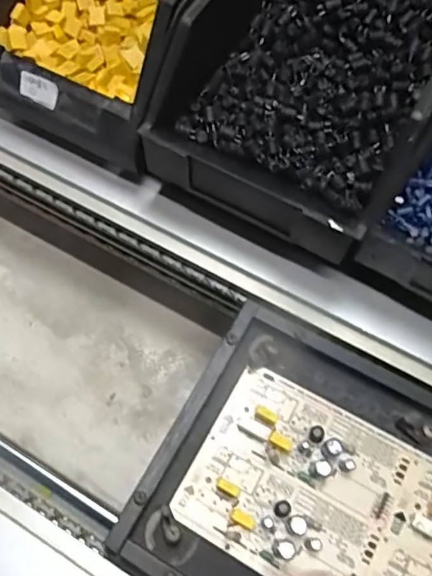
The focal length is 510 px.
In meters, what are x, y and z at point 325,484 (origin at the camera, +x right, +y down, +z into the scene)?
(0.062, 0.112, 0.291)

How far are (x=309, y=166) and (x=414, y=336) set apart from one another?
0.127 meters

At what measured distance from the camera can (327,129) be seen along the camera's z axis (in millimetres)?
351

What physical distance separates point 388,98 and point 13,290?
0.340m

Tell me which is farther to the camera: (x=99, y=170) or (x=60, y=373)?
(x=60, y=373)

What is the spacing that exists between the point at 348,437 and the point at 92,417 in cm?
20.7

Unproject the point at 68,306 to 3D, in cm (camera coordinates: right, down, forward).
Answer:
(-13.3, 1.7, 44.8)

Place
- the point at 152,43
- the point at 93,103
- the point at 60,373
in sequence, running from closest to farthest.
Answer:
the point at 152,43 < the point at 93,103 < the point at 60,373

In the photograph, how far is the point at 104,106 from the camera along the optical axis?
33.3 centimetres

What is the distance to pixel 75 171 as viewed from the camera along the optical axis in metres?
0.372

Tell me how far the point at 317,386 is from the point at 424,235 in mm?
111

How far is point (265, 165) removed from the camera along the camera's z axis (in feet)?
1.103

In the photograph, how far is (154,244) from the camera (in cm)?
35.7

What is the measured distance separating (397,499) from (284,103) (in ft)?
0.849

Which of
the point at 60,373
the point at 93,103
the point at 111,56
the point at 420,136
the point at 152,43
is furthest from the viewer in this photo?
the point at 60,373

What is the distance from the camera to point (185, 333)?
1.463 feet

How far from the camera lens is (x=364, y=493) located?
0.955ft

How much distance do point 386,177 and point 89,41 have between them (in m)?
0.252

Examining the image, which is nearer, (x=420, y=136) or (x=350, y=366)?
(x=420, y=136)

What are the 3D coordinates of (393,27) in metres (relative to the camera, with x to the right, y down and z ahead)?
(0.118, -0.174, 0.358)

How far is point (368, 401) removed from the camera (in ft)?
1.034

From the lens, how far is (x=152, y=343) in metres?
0.437

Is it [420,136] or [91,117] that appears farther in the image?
[91,117]
